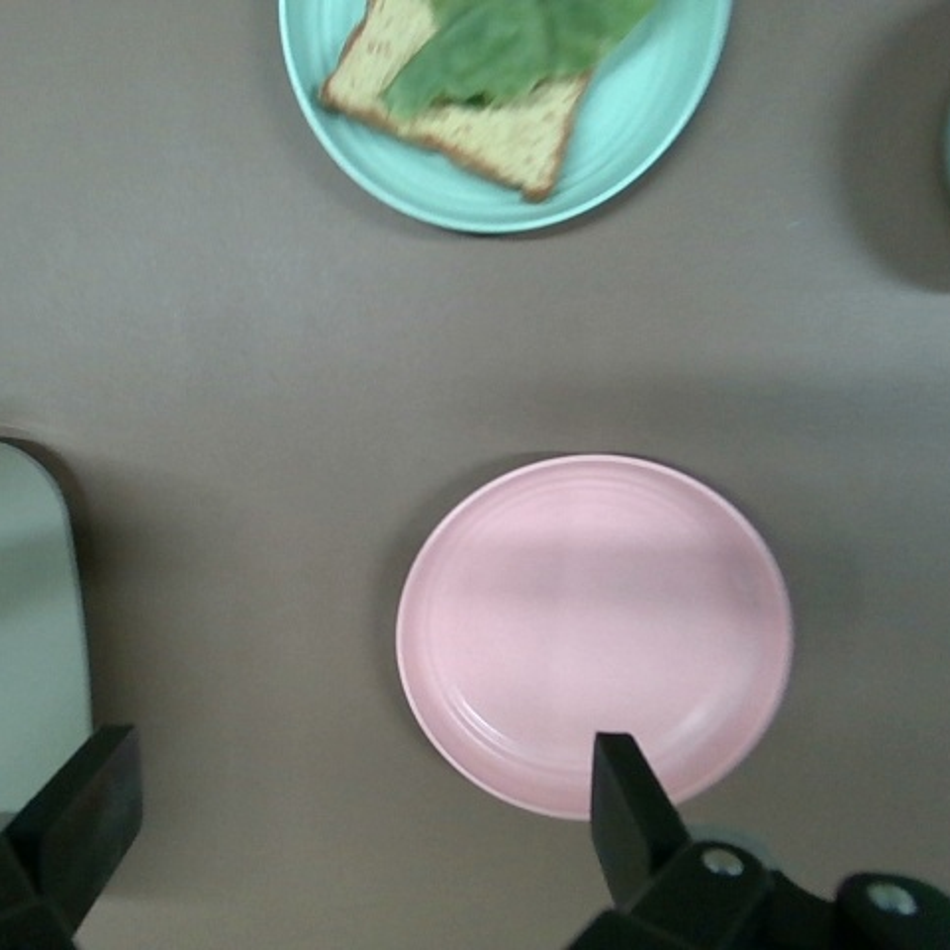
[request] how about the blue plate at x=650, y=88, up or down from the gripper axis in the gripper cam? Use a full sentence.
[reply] To be aimed dead at the blue plate at x=650, y=88, I should move in my camera view up.
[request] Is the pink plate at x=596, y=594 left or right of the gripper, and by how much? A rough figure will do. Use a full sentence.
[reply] Centering the tool tip on the pink plate at x=596, y=594 calls for a sideways translation of 11 cm to the right.
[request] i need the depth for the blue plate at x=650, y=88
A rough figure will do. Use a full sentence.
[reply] Relative to the camera, the blue plate at x=650, y=88 sits at a depth of 36 cm.
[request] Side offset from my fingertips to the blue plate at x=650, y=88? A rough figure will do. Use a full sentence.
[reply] Measured left/right from the fingertips, the blue plate at x=650, y=88 sits 12 cm to the right.
